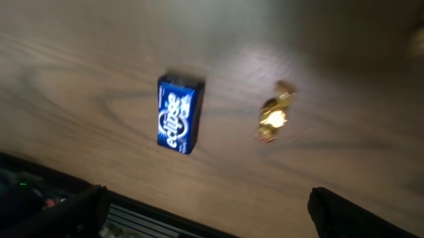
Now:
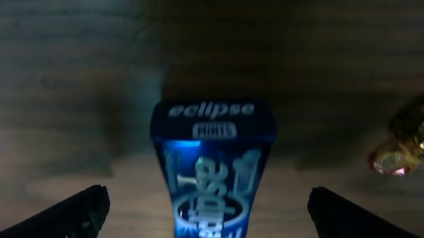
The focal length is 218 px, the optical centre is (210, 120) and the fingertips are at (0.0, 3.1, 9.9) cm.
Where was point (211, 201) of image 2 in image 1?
[172, 117]
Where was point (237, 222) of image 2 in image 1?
[182, 136]
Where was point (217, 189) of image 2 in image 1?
[175, 111]
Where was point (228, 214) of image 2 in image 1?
[179, 128]
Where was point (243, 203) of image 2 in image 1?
[185, 123]
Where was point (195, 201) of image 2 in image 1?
[166, 115]
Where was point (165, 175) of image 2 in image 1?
[158, 98]
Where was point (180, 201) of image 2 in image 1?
[161, 113]
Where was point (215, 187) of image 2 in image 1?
[174, 110]
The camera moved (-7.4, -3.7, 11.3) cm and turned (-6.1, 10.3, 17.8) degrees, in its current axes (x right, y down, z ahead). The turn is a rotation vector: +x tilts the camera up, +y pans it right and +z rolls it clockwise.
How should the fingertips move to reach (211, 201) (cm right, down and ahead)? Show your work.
Match in image 1: (172, 117)
Lens distortion: small
With the camera's turn undone = (172, 117) rotated by (6.1, -10.3, -17.8) degrees = (127, 112)
Shift in y = 112 - 201 = -89 px
Pixels from centre = 112 - 120 = -8 px
Depth = (focal length * move down - pixels from centre * move ahead) / shift = (218 * (-3.7) - (-8) * 11.3) / (-89) = (-806.6 - (-90.4)) / (-89) = -716.2 / (-89) = 8.0 cm
Right of the camera = (x - centre x) * depth / focal length = (211 - 210) * 8.0 / 218 = 0.0 cm
Down from the camera = (y - centre y) * depth / focal length = (201 - 120) * 8.0 / 218 = 3.0 cm
Offset = (right, down, depth) - fingertips = (0.0, 3.0, 8.0) - (0.0, 3.1, 9.9) = (0.0, -0.1, -1.9) cm
If I closed now, would that point be between the fingertips? yes
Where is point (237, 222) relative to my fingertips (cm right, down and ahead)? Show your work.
Match in image 1: (182, 136)
Lens distortion: small
With the camera's turn undone = (182, 136) rotated by (6.1, -10.3, -17.8) degrees = (145, 127)
Shift in y = 127 - 222 = -95 px
Pixels from centre = 127 - 120 = 7 px
Depth = (focal length * move down - pixels from centre * move ahead) / shift = (218 * (-3.7) - 7 * 11.3) / (-95) = (-806.6 - 79.1) / (-95) = -885.7 / (-95) = 9.3 cm
Right of the camera = (x - centre x) * depth / focal length = (237 - 210) * 9.3 / 218 = 1.2 cm
Down from the camera = (y - centre y) * depth / focal length = (222 - 120) * 9.3 / 218 = 4.4 cm
Offset = (right, down, depth) - fingertips = (1.2, 4.4, 9.3) - (0.0, 3.1, 9.9) = (1.2, 1.3, -0.6) cm
If I closed now, would that point be between the fingertips? yes
